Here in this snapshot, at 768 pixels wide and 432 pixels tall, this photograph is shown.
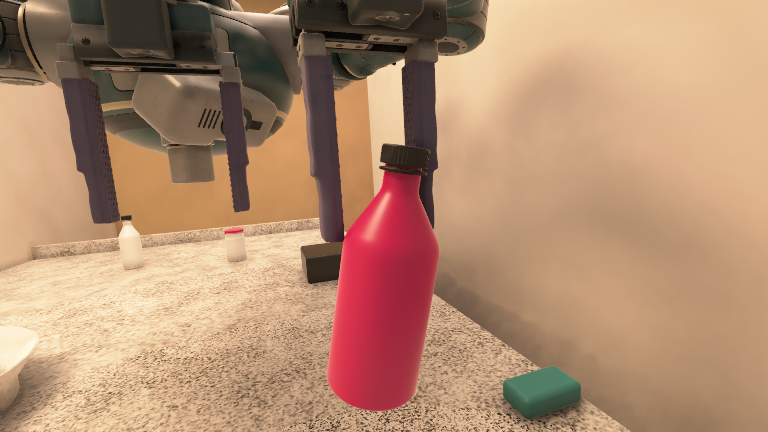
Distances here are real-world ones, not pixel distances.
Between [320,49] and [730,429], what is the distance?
0.60 meters

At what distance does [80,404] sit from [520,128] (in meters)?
0.87

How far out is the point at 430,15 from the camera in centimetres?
18.0

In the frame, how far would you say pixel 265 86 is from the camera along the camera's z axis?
44.8 centimetres

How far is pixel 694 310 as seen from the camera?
1.392 ft

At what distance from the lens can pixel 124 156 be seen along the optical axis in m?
2.35

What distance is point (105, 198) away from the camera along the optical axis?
0.782ft

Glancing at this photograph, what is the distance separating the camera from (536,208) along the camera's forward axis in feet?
2.16

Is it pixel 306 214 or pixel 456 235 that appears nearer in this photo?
pixel 456 235

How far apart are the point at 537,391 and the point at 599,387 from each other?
0.774 feet

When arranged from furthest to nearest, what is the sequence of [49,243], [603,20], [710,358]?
1. [49,243]
2. [603,20]
3. [710,358]

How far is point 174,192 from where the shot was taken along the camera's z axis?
2474 mm

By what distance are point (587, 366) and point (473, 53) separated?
2.280 ft

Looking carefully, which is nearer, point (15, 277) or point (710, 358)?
point (710, 358)

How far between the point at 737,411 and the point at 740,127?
0.33 metres

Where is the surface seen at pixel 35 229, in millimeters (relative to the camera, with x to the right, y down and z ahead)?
(-1620, 63, 1568)

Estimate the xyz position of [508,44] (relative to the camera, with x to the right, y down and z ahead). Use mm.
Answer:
(254, -349, 687)

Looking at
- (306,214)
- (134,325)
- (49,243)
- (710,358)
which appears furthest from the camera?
(306,214)

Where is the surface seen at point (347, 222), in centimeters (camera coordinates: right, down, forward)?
(-31.6, 5.6, 292.3)

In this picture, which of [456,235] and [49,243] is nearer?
[456,235]

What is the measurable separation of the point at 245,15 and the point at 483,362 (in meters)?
0.62

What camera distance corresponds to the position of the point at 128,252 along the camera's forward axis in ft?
4.08

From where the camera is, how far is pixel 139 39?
0.21m
